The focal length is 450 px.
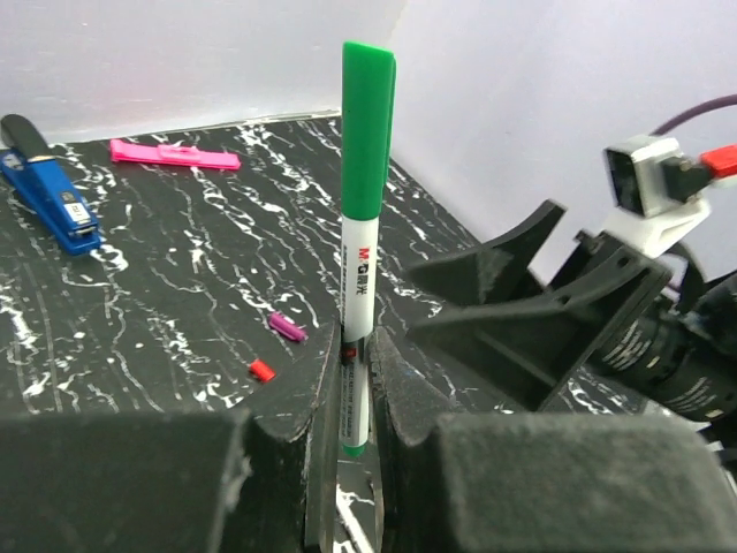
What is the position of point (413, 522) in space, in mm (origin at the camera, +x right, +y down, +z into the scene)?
(7, 30, 56)

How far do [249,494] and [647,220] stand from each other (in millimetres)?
270

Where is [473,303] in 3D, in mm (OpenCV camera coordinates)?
(84, 18, 335)

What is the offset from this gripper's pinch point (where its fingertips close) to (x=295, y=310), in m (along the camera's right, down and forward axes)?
(-0.071, 0.016, 0.358)

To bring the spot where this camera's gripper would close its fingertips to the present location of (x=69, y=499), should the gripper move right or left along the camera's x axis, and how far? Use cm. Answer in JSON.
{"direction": "left", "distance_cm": 1.8}

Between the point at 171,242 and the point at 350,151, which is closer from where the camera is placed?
the point at 350,151

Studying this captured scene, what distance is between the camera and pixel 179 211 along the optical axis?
1.742 feet

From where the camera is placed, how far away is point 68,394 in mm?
354

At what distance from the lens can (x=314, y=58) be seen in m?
0.748

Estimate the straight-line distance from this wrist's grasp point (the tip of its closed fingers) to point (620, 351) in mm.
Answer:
194

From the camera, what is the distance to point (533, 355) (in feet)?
0.782

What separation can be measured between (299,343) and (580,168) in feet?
1.692

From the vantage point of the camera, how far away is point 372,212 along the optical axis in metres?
0.105

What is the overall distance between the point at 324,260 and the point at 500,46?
0.459 metres

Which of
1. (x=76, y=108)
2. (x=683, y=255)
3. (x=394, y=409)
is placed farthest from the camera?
(x=76, y=108)

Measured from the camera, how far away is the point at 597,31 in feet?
2.061

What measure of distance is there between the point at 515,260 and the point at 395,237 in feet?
1.185

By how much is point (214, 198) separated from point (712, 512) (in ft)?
1.941

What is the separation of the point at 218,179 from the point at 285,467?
59.7 cm

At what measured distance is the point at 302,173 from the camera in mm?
688

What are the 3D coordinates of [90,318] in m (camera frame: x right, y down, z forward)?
(-0.242, 0.035, 0.402)

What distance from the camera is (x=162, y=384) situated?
0.391 meters

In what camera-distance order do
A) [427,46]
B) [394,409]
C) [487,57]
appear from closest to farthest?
[394,409]
[487,57]
[427,46]

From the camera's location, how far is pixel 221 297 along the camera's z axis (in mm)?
477

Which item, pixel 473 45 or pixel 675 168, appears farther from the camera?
pixel 473 45

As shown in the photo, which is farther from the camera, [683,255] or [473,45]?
[473,45]

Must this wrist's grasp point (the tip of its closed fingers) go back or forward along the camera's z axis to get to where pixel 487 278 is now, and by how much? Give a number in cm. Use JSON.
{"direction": "forward", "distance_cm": 18.0}
